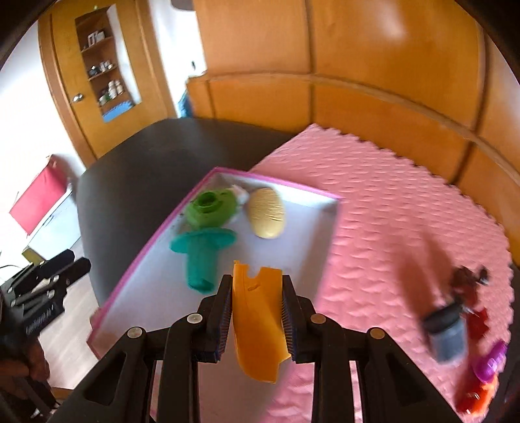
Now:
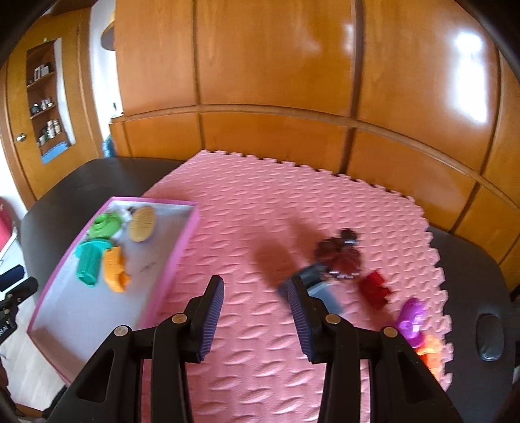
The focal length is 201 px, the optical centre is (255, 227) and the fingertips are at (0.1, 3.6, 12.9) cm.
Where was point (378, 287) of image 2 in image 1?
[482, 324]
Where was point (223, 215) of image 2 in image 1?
[360, 215]
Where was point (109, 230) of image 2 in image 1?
[223, 215]
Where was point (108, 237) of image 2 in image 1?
[220, 224]
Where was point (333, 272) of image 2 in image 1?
[463, 307]
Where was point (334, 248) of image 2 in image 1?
[466, 281]
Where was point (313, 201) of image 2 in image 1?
[437, 214]
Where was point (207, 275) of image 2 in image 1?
[354, 292]
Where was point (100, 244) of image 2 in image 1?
[217, 236]
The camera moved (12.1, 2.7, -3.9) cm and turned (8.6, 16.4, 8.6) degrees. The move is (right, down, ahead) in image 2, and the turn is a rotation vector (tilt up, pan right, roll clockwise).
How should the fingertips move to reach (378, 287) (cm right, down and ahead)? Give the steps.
Same point in image 1: (482, 324)
Lens distortion: too large to triangulate
Depth ≈ 19.4 cm
Right of the camera ≈ 14.3 cm
Down from the camera ≈ 7.0 cm
From the fingertips = (right, down, depth) - fingertips = (14.3, 7.0, 19.4) - (0.1, 3.6, 12.9) = (14.2, 3.4, 6.5) cm
If I closed now, would that point be between the fingertips? no
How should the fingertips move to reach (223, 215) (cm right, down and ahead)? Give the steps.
Same point in image 1: (360, 215)
Lens distortion: too large to triangulate
Depth ≈ 32.3 cm
Right of the camera ≈ -5.3 cm
Down from the camera ≈ -1.9 cm
From the fingertips = (right, down, depth) - fingertips = (-5.3, -1.9, 32.3) - (0.1, 3.6, 12.9) = (-5.4, -5.5, 19.4) cm
If I closed now, would that point be between the fingertips? no
